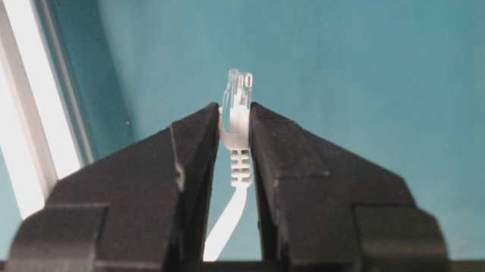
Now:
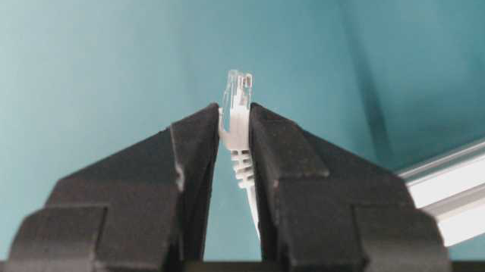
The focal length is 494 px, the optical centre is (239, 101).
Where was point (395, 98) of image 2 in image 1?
out of view
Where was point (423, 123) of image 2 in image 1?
out of view
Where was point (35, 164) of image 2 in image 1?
out of view
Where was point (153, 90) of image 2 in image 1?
out of view
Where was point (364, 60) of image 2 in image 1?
out of view
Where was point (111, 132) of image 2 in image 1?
out of view
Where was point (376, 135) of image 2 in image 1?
out of view
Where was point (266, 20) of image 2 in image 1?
out of view
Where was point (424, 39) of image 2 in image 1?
out of view
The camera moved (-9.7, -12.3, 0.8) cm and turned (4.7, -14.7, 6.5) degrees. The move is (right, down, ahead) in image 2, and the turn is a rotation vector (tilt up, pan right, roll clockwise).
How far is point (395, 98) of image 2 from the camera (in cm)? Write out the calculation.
Same point in image 1: out of view, so can't triangulate
Estimated depth ~ 23.0 cm
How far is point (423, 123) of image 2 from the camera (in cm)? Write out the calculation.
Same point in image 1: out of view, so can't triangulate
Estimated depth ~ 22.9 cm
